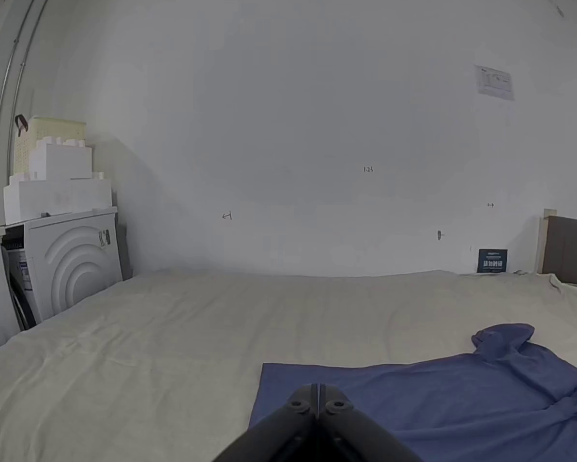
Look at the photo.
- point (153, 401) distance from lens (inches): 14.8
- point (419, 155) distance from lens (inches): 43.5
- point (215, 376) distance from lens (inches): 18.1
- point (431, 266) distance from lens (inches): 45.0
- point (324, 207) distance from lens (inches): 47.2
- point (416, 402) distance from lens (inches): 13.6
